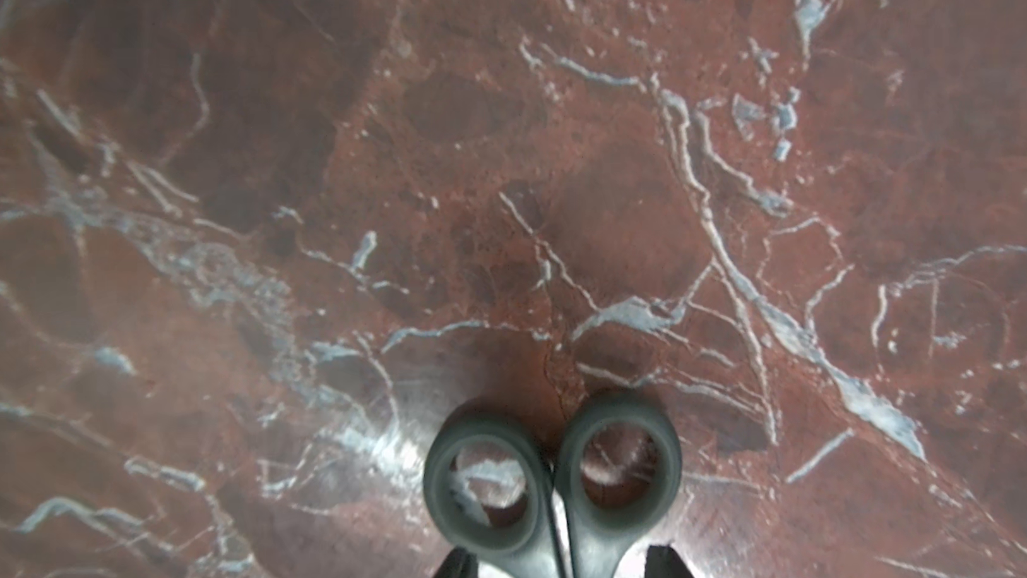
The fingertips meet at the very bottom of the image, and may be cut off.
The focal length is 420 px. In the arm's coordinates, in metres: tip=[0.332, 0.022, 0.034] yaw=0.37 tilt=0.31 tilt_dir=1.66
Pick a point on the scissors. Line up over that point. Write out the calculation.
Scissors: at (521, 548)
Where the gripper would land: (557, 531)
Error right in the picture ≈ -0.009 m
Error up in the picture ≈ -0.004 m
Picture right, in the arm's axes = (cos(yaw), sin(yaw)) = (cos(0.37), sin(0.37)) = (0.932, 0.362)
Picture up, in the arm's axes = (-sin(yaw), cos(yaw)) = (-0.362, 0.932)
Move = error right × picture right + error up × picture up = -0.009 × (0.932, 0.362) + (-0.004) × (-0.362, 0.932) = (-0.007, -0.007) m
Target = tip + move = (0.332, 0.022) + (-0.007, -0.007) = (0.325, 0.015) m
Length of the move = √((-0.007)² + (-0.007)²) = 0.010 m
Lined up before moving (within 0.02 m)? 0.010 < 0.02, so yes
